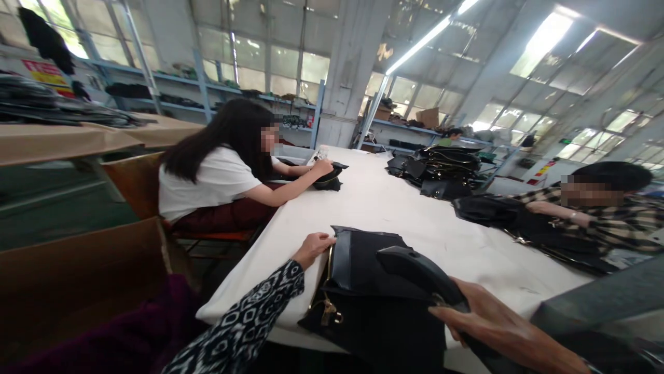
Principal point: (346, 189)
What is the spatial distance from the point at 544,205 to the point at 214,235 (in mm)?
1645

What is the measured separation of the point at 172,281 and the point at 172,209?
0.43 m

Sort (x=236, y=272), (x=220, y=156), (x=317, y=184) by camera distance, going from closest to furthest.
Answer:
(x=236, y=272) < (x=220, y=156) < (x=317, y=184)

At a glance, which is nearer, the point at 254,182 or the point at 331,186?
the point at 254,182

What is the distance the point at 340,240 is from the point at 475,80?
16.763 ft

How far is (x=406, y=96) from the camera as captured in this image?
3.45m

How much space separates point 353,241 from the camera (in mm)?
435

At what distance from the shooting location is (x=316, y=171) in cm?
69.3

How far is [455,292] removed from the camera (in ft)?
0.71

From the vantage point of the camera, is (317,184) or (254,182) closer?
(254,182)

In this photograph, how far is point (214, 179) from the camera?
0.60 metres

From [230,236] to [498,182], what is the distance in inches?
169.49

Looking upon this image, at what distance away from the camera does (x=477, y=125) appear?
412.1 centimetres

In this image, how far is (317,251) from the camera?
33.9 centimetres

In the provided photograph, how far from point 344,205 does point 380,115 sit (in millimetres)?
3233

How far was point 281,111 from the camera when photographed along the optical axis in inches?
125.58

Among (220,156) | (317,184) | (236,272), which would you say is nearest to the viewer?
(236,272)

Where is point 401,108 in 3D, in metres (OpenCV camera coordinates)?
(1.090, -2.147, 3.207)

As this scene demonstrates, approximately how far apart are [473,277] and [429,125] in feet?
12.00

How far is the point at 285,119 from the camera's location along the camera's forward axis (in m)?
3.19

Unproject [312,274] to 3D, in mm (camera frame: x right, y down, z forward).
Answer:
(-76, 252, 363)

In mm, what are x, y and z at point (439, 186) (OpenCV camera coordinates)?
(628, -34, 1084)
